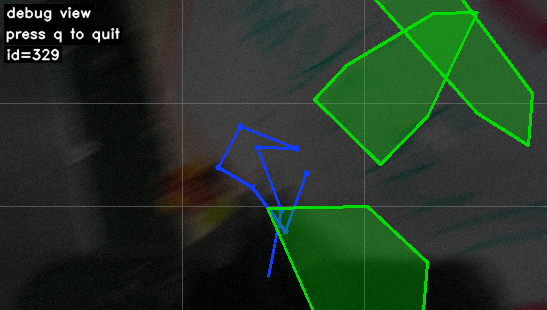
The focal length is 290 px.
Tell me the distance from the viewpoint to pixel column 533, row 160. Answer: 143 mm
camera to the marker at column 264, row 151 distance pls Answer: 158 mm
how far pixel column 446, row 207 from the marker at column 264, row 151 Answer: 125 mm
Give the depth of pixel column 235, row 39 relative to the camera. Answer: 240 mm
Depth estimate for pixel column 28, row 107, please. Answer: 413 mm
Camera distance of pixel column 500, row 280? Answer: 182 mm
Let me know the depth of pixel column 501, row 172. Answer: 155 mm
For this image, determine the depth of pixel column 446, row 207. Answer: 185 mm
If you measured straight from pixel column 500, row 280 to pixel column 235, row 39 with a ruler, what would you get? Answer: 258 mm
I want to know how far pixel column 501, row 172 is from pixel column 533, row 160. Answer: 15 mm
